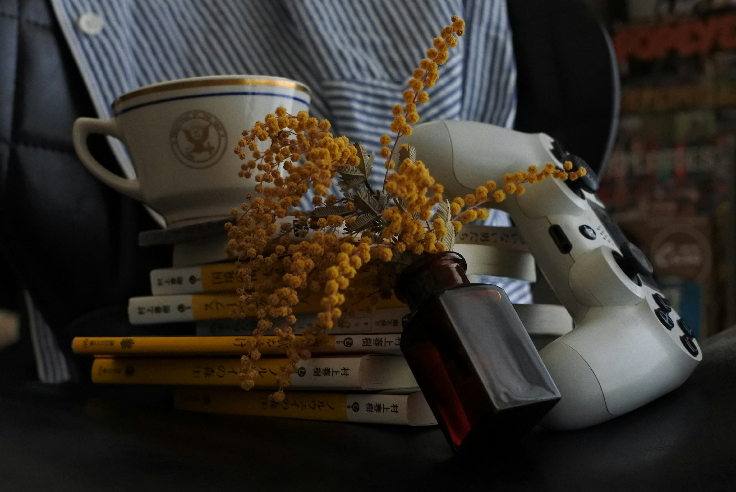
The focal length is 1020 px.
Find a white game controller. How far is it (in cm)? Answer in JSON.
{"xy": [575, 271], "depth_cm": 46.1}
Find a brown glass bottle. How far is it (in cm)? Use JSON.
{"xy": [471, 353], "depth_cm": 38.6}
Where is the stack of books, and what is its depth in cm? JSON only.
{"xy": [220, 345], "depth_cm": 46.2}
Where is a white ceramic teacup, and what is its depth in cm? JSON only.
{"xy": [188, 141], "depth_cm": 51.6}
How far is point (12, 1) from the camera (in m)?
0.634
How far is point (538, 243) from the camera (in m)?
0.477
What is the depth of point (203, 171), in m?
0.518
